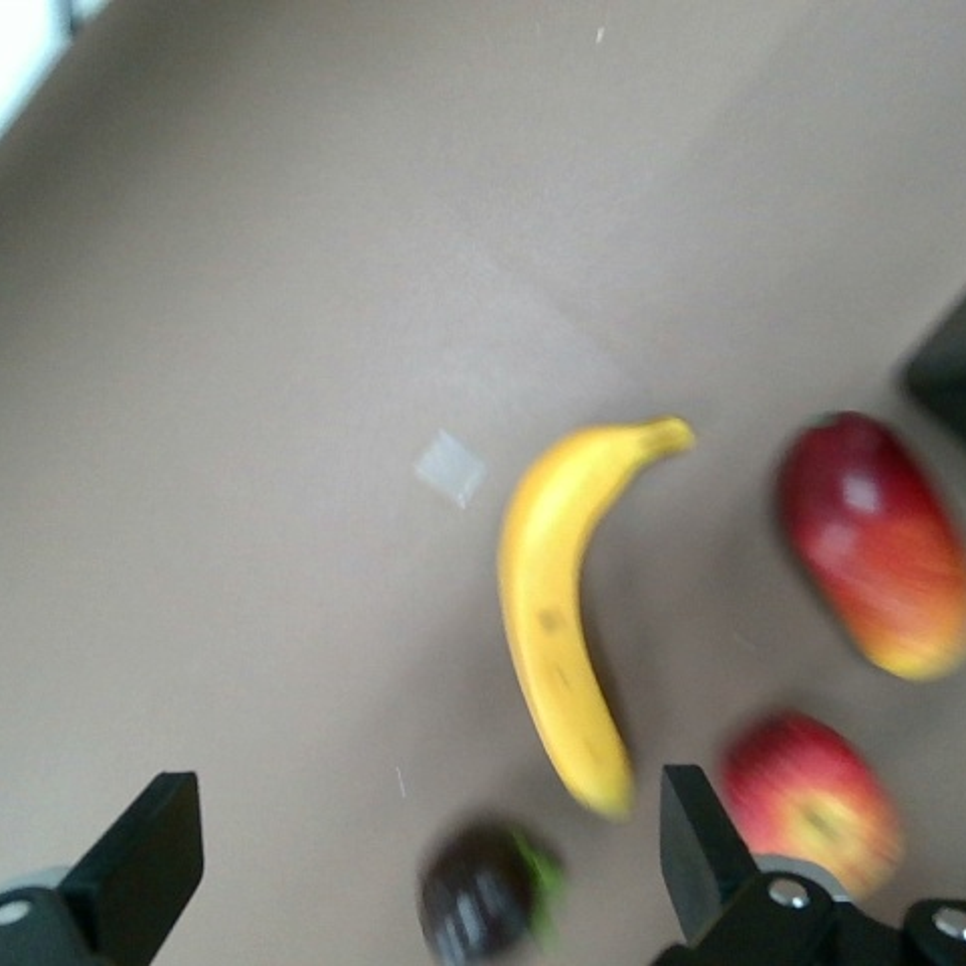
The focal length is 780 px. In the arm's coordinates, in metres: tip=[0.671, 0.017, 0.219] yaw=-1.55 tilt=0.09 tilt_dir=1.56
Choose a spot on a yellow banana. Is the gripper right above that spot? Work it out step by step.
Yellow banana: pixel (564, 606)
Spot straight below the gripper: (501, 591)
Offset right in the picture ≈ 0.028 m
Offset up in the picture ≈ -0.007 m
Picture right, in the arm's axes = (cos(yaw), sin(yaw)) = (cos(-1.55), sin(-1.55)) = (0.021, -1.000)
Picture up, in the arm's axes = (-sin(yaw), cos(yaw)) = (1.000, 0.021)
Move = offset right * picture right + offset up * picture up = 0.028 * (0.021, -1.000) + (-0.007) * (1.000, 0.021) = (-0.006, -0.028) m
Goal = tip + move = (0.671, 0.017) + (-0.006, -0.028) = (0.665, -0.011) m
Length of the move = sqrt((-0.006)^2 + (-0.028)^2) = 0.029 m
Lined up (within 0.02 m)? 0.029 >= 0.02, so no
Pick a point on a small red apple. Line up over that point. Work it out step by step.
Small red apple: pixel (810, 797)
Spot straight below the gripper: (501, 591)
Offset right in the picture ≈ 0.131 m
Offset up in the picture ≈ -0.086 m
Picture right, in the arm's axes = (cos(yaw), sin(yaw)) = (cos(-1.55), sin(-1.55)) = (0.021, -1.000)
Picture up, in the arm's axes = (-sin(yaw), cos(yaw)) = (1.000, 0.021)
Move = offset right * picture right + offset up * picture up = 0.131 * (0.021, -1.000) + (-0.086) * (1.000, 0.021) = (-0.083, -0.133) m
Goal = tip + move = (0.671, 0.017) + (-0.083, -0.133) = (0.588, -0.116) m
Length of the move = sqrt((-0.083)^2 + (-0.133)^2) = 0.157 m
Lined up before moving (within 0.02 m)? 0.157 >= 0.02, so no
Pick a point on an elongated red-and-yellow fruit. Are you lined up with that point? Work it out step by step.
Elongated red-and-yellow fruit: pixel (876, 544)
Spot straight below the gripper: (501, 591)
Offset right in the picture ≈ 0.158 m
Offset up in the picture ≈ 0.022 m
Picture right, in the arm's axes = (cos(yaw), sin(yaw)) = (cos(-1.55), sin(-1.55)) = (0.021, -1.000)
Picture up, in the arm's axes = (-sin(yaw), cos(yaw)) = (1.000, 0.021)
Move = offset right * picture right + offset up * picture up = 0.158 * (0.021, -1.000) + 0.022 * (1.000, 0.021) = (0.025, -0.158) m
Goal = tip + move = (0.671, 0.017) + (0.025, -0.158) = (0.696, -0.141) m
Length of the move = sqrt(0.025^2 + (-0.158)^2) = 0.160 m
Lined up (within 0.02 m)? 0.160 >= 0.02, so no
